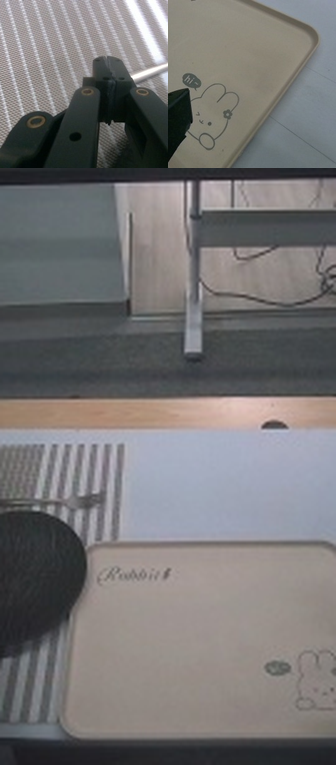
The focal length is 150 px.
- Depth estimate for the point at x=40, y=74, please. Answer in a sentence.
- From where the picture was taken, the point at x=40, y=74 is about 138 mm away.
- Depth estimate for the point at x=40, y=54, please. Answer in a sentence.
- From where the picture was taken, the point at x=40, y=54 is about 143 mm away.
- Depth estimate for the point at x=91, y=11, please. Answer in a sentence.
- From where the picture was taken, the point at x=91, y=11 is about 152 mm away.
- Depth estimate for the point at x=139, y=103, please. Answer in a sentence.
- From where the picture was taken, the point at x=139, y=103 is about 70 mm away.
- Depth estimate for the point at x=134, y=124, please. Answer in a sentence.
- From where the picture was taken, the point at x=134, y=124 is about 80 mm away.
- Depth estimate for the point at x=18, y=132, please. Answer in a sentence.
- From where the picture was taken, the point at x=18, y=132 is about 60 mm away.
